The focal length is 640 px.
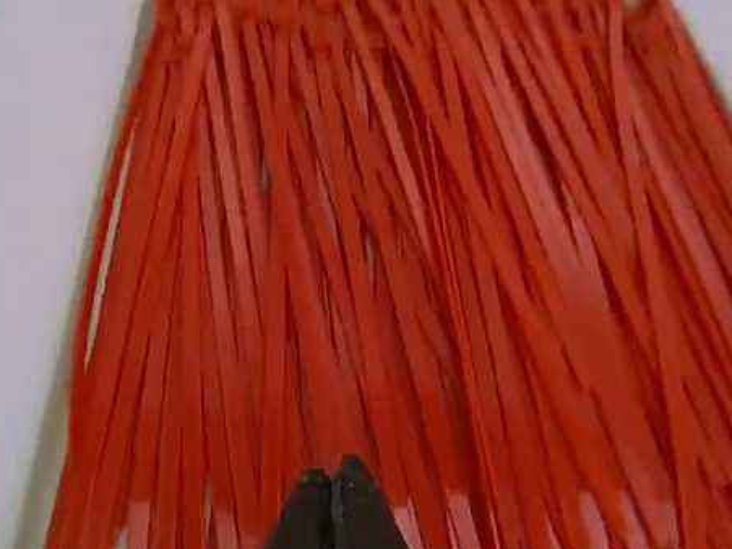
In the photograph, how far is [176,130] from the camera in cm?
24.6

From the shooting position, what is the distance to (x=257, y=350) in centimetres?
20.0

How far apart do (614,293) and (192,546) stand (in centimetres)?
15.5

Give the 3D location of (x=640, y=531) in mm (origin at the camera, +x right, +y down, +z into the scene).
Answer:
(75, 71, 178)

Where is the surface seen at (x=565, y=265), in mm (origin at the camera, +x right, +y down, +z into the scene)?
(68, -3, 221)

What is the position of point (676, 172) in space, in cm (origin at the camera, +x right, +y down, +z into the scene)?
(12.3, -4.0, 25.6)

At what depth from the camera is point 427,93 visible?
260 mm

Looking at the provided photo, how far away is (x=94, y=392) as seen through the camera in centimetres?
19.0

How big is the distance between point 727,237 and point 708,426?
77mm

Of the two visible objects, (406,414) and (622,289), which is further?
(622,289)

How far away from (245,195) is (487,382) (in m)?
0.109

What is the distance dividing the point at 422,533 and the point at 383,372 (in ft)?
0.155

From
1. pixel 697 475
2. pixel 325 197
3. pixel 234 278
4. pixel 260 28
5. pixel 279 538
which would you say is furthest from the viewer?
pixel 260 28

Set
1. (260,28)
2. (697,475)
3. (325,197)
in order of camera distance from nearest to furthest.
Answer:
1. (697,475)
2. (325,197)
3. (260,28)

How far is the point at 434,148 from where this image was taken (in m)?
0.247

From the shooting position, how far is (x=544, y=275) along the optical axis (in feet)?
0.714

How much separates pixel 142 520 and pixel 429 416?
86 mm

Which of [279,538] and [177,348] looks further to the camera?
[177,348]

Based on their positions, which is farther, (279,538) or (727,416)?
(727,416)

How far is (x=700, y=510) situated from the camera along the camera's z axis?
17.9 cm

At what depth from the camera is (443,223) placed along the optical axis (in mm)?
227

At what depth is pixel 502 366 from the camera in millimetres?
198

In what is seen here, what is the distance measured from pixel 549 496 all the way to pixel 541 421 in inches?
0.83
